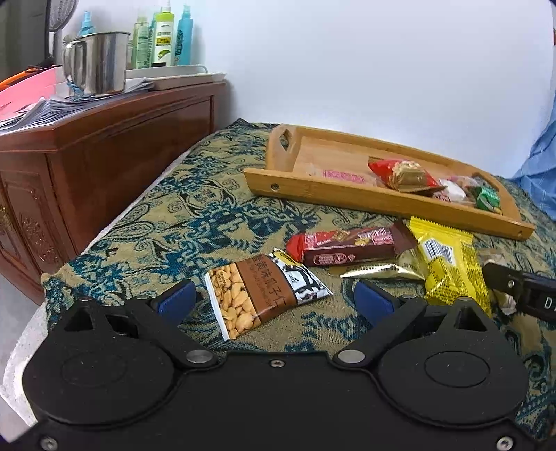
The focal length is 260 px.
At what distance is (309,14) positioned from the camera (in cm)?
48.6

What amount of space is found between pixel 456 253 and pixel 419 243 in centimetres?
3.4

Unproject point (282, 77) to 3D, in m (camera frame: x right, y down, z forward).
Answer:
(0.013, -0.356, 0.586)

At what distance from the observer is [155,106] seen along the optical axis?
310mm

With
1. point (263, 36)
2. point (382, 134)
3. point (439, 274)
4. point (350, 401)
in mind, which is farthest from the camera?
point (382, 134)

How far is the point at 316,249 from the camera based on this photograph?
175mm

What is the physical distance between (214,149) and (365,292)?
0.366 meters

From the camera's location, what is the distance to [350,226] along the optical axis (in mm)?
226

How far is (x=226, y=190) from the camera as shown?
27.6cm

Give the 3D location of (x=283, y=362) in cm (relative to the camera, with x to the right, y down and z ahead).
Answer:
(0.1, 3.7, 5.9)

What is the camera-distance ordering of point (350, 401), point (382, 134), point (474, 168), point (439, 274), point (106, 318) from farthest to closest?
point (382, 134) → point (474, 168) → point (439, 274) → point (106, 318) → point (350, 401)

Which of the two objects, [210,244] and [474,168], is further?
[474,168]

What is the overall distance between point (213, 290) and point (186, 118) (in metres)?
0.374

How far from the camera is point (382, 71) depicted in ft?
1.752

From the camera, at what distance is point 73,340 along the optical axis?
5.2 centimetres

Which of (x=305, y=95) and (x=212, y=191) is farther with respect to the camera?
(x=305, y=95)

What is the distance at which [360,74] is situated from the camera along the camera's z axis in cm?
54.9

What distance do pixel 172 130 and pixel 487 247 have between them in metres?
0.474

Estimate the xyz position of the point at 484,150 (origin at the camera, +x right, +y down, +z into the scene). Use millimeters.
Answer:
(619, -204, 570)

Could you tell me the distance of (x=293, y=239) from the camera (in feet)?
0.637

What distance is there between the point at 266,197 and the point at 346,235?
0.106 m

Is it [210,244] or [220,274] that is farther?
[210,244]

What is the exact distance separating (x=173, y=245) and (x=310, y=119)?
54.2 centimetres
